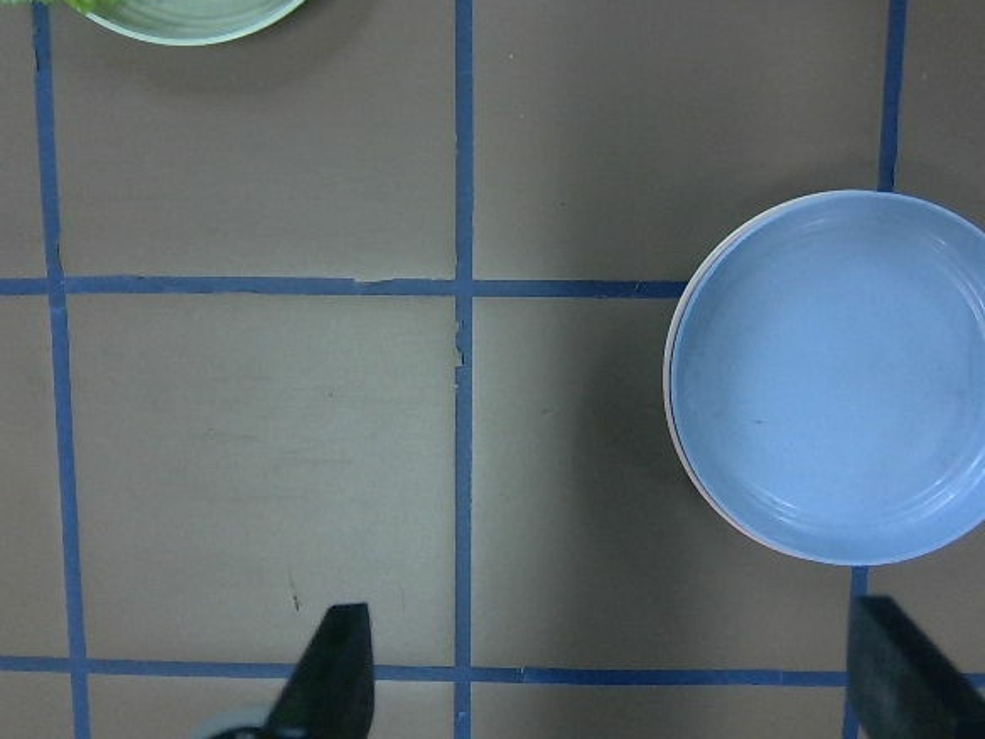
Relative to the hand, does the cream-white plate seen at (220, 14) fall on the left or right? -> left
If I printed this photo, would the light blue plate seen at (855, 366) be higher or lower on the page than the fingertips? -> higher
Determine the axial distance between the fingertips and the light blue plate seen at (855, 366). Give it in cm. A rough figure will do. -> 30 cm
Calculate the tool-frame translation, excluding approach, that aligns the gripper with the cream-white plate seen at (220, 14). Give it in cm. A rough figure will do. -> 19 cm left, 20 cm up
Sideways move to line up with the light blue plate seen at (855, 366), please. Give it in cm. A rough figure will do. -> 17 cm right
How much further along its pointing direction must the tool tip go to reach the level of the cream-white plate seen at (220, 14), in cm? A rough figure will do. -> 30 cm
